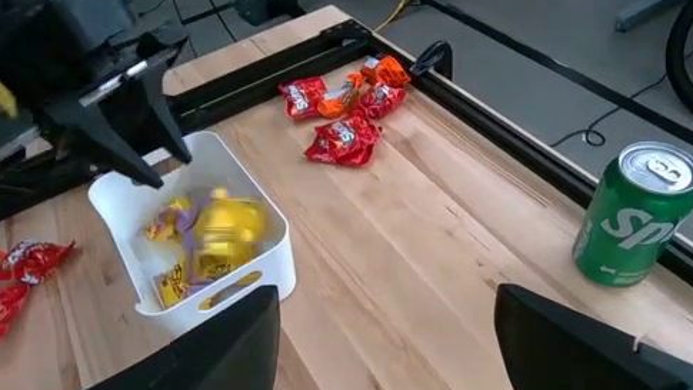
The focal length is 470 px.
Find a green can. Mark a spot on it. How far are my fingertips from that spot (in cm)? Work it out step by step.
Where the fingertips would meet: pixel (395, 303), depth ≈ 10.9 cm
Green can: pixel (647, 193), depth ≈ 32.7 cm
Forward = object depth - fingertip depth = 32.7 - 10.9 = 21.8 cm
Right of the fingertips ≈ 20.1 cm
Down from the fingertips ≈ -4.0 cm
Distance = sqrt(forward^2 + right^2 + down^2) = sqrt(21.8^2 + 20.1^2 + (-4.0)^2) = 29.9 cm
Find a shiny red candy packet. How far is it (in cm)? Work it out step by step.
Location: (305, 90)
Opposite edges: (285, 104), (323, 94)
Apparent span = sqrt((323 - 285)^2 + (104 - 94)^2) = 39 px
Actual span ≈ 5.2 cm
Depth = focal length * actual span / apparent span = 470 * 5.2 / 39 = 62.7 cm
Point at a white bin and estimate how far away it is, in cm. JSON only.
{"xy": [127, 202], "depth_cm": 48.5}
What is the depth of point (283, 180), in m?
0.550
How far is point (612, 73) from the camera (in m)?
2.019
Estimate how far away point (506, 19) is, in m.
2.402
